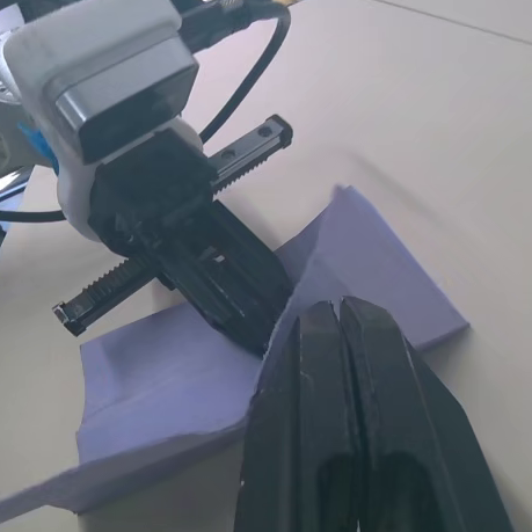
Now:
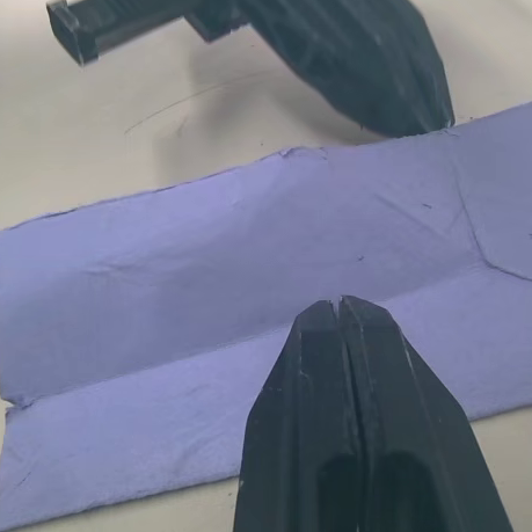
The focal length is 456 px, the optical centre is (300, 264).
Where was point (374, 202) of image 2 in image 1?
hidden
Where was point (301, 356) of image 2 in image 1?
on the gripper
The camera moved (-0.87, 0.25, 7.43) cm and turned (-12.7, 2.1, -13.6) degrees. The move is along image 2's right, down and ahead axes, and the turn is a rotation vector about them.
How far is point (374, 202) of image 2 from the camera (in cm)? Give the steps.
In image 1: hidden, so can't triangulate
Depth ≈ 11.5 cm
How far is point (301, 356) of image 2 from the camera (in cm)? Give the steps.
In image 1: it moves with the camera, so can't triangulate
Depth ≈ 7.1 cm
